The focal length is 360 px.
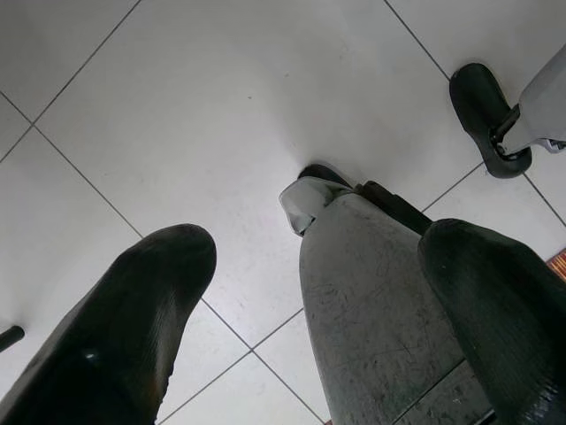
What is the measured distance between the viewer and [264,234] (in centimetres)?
62.4

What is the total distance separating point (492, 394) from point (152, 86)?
62.9 cm

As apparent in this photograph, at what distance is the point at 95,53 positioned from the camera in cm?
58.9

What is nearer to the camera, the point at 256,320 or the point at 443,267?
the point at 443,267

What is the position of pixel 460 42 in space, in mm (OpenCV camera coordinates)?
(267, -258, 558)

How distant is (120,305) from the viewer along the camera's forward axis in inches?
2.49

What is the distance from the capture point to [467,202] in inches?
24.35

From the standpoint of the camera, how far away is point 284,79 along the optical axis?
0.578 m

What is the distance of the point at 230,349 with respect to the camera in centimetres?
68.3

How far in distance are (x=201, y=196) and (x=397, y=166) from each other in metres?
0.334

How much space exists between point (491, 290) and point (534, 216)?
0.651 metres

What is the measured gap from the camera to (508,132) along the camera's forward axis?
52.5 centimetres

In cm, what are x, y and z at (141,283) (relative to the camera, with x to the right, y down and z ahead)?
(-2.8, 1.4, 6.8)

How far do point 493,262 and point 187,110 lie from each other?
588 mm

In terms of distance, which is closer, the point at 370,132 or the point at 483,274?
the point at 483,274

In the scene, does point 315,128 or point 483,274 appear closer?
point 483,274

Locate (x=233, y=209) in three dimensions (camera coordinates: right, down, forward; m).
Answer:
(-0.092, -0.002, 0.622)

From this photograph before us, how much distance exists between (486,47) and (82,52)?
645 millimetres

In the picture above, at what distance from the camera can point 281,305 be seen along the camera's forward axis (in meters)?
0.648

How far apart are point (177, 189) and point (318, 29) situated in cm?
34.8

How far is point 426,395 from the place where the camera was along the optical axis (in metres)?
0.092
